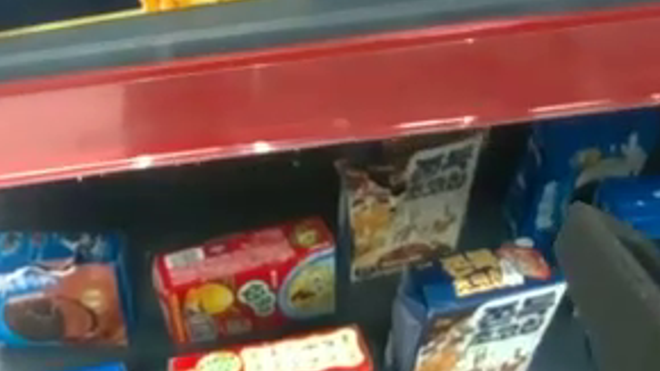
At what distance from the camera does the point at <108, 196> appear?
The range from the camera to the point at <108, 196> is 68.0 cm.

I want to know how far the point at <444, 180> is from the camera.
The camera's distance to the point at <444, 180> comes out to 65.2 cm.

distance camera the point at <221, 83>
The camera's distance to the point at <221, 83> comes out to 28.2 cm.

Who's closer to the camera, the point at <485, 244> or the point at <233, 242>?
Looking at the point at <485, 244> and the point at <233, 242>, what sits nearer the lens is the point at <233, 242>.

